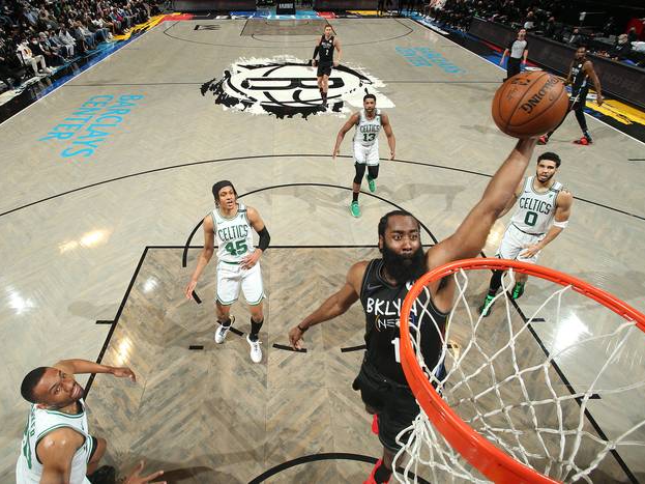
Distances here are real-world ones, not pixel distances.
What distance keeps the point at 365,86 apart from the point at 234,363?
9832 millimetres

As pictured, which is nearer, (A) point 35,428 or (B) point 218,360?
(A) point 35,428

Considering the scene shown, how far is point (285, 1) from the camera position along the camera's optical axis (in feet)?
76.8

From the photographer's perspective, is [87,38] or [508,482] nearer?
[508,482]

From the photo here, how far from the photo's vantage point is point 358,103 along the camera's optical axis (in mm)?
10380

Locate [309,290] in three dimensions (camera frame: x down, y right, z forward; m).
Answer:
(0.59, -0.17, 4.72)

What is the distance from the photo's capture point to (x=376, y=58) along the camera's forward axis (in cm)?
1434

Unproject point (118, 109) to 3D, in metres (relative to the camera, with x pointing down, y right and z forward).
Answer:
(-3.43, -5.30, 9.98)

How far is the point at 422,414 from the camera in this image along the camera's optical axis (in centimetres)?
208

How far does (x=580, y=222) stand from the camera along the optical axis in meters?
6.10

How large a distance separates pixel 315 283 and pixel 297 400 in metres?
1.55

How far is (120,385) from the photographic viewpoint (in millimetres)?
3712

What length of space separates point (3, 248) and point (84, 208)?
121cm

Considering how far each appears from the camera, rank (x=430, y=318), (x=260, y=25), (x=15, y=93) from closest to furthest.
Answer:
1. (x=430, y=318)
2. (x=15, y=93)
3. (x=260, y=25)

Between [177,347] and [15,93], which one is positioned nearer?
[177,347]

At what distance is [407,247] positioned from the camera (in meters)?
2.24

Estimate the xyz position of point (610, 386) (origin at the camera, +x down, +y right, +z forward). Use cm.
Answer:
(139, 277, 385)

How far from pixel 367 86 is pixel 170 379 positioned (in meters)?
10.2

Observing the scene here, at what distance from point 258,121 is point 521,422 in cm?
807

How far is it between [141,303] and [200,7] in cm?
2520

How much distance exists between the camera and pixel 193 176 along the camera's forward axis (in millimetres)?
7074

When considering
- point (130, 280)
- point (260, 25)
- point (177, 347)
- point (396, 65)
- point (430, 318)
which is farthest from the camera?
point (260, 25)

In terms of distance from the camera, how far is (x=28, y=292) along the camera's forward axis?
4.72 meters
